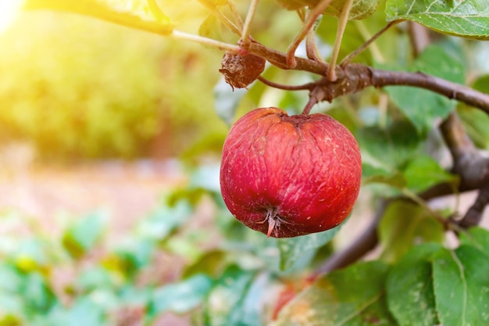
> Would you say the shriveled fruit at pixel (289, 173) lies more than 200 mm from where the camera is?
Yes.
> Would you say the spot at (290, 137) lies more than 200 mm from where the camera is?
Yes.
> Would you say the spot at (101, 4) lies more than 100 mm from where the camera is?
Yes.
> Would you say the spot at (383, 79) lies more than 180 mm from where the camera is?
Yes.
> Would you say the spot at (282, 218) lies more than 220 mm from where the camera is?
Yes.
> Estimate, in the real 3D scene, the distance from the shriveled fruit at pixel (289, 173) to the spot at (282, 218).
I get 19 mm.
